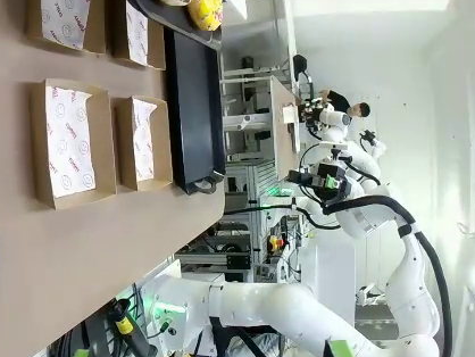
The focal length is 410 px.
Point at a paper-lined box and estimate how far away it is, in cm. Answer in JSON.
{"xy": [134, 144], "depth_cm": 58.5}
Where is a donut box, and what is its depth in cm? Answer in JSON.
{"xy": [74, 156], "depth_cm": 49.8}
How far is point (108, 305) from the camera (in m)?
0.803
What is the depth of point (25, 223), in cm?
41.3
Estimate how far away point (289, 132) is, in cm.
260.2
